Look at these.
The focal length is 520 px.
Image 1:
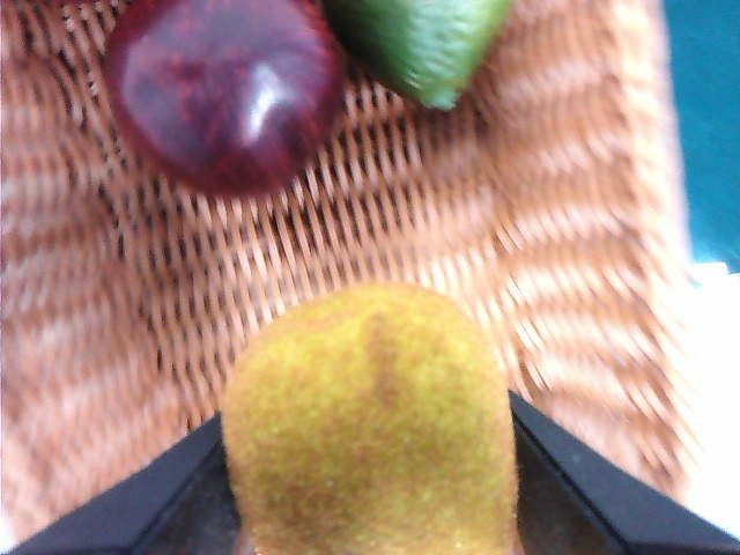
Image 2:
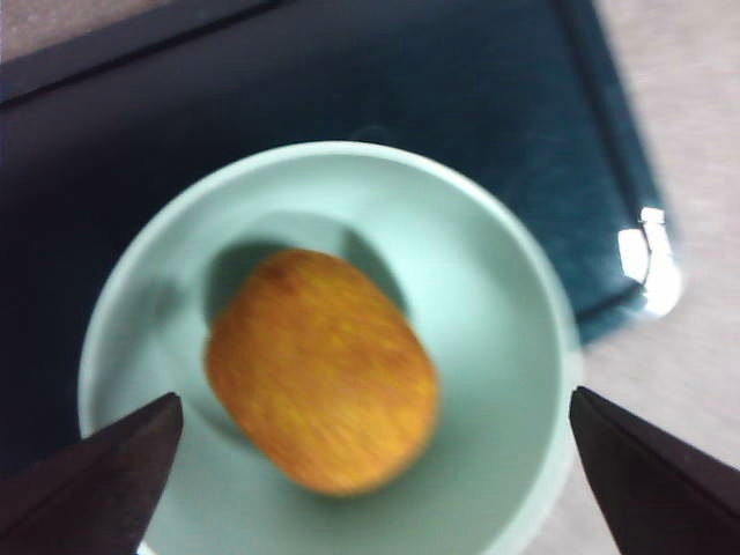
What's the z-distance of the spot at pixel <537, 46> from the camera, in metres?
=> Around 0.194m.
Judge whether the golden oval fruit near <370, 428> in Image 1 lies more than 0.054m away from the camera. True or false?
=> True.
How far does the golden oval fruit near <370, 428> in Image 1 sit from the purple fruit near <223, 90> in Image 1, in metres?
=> Around 0.092m.
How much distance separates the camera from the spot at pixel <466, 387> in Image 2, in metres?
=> Around 0.175m.
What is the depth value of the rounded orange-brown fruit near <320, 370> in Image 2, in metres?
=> Around 0.141m.
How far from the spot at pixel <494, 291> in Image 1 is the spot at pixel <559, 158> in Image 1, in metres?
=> Around 0.065m.
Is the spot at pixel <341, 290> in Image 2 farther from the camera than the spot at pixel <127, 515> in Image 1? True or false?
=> True.
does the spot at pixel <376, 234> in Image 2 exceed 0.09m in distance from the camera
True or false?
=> True.
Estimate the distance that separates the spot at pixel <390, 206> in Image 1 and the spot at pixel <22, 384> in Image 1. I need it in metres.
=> Around 0.129m.
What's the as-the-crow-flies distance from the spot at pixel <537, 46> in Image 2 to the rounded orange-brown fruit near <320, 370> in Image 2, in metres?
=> Around 0.143m.
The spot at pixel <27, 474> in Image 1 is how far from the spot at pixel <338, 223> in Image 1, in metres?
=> Around 0.122m.
